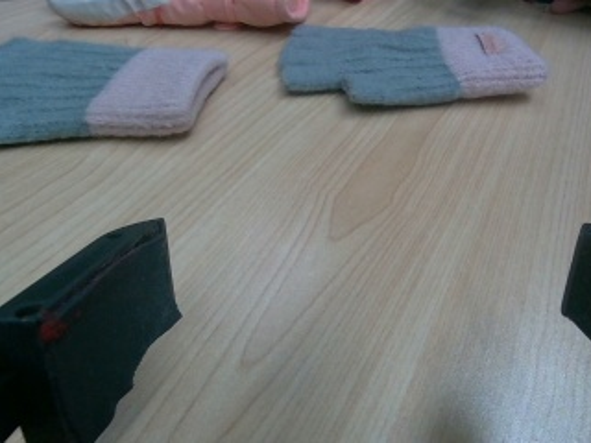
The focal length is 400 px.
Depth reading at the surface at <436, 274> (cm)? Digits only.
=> 15
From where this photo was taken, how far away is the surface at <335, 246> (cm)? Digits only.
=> 16
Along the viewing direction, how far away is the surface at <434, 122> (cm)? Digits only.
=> 22
